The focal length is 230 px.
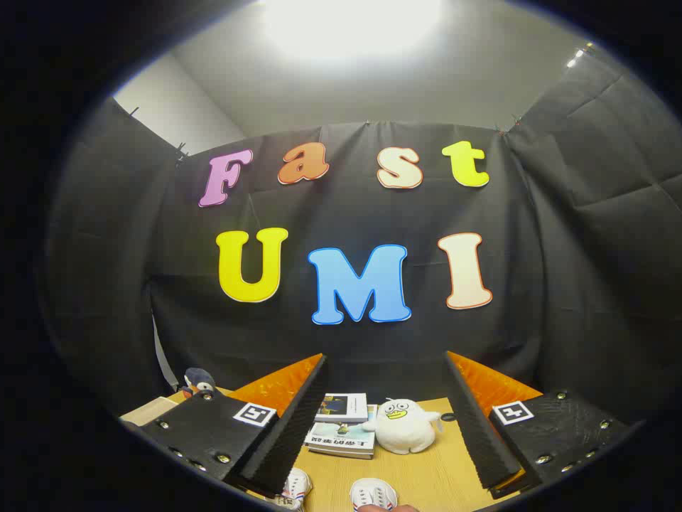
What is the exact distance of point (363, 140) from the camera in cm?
96.2

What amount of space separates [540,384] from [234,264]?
1283 millimetres

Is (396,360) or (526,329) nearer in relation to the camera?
(526,329)

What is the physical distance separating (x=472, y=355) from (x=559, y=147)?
962 millimetres

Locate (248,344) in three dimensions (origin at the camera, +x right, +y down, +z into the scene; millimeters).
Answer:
(-399, 402, 847)

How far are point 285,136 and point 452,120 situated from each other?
7.480 ft

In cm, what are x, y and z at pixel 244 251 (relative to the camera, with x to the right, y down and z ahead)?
(-41.2, -2.5, 92.8)

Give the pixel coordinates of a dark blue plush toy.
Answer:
[197, 382]

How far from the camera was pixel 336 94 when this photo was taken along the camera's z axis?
2.23 metres

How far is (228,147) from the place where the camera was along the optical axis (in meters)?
1.11

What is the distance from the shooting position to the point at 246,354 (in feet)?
2.75

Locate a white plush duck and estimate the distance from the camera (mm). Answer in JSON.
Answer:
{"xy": [402, 425], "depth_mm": 371}

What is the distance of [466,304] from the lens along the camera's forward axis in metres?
0.70

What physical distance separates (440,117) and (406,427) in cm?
316.5

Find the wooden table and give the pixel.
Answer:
(436, 476)

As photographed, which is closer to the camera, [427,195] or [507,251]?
[507,251]

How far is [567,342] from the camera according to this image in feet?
1.31

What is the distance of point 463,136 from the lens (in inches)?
33.77

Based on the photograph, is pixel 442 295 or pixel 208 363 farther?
pixel 208 363

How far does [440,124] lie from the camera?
905 mm
